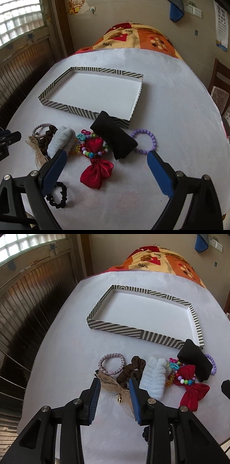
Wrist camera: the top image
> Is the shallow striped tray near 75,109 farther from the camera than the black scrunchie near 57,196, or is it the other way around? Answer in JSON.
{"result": "shallow striped tray"}
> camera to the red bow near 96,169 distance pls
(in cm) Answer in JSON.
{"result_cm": 19.2}
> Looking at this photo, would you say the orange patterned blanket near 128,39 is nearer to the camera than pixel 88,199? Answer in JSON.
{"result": false}
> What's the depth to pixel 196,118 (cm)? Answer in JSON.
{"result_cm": 29.3}
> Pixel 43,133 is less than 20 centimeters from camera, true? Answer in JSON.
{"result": false}
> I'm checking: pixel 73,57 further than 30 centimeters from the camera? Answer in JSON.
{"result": true}
